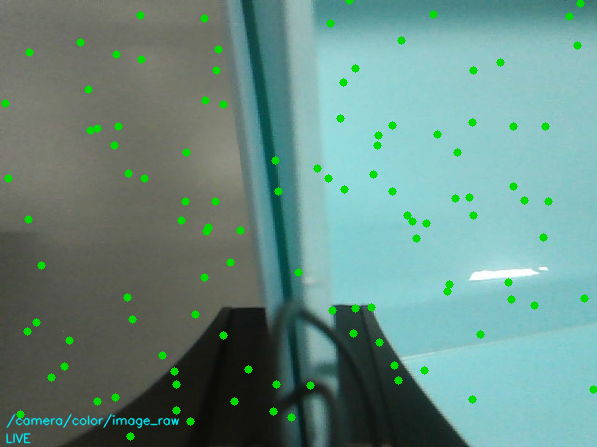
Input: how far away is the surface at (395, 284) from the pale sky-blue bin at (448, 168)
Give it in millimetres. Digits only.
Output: 61
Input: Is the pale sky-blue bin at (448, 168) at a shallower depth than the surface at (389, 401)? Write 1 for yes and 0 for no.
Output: 0
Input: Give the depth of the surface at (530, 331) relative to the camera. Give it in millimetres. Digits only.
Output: 218
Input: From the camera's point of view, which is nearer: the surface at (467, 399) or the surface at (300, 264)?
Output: surface at (300, 264)
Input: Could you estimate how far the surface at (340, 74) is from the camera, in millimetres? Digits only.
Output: 179
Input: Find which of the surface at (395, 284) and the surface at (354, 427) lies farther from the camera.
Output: surface at (395, 284)
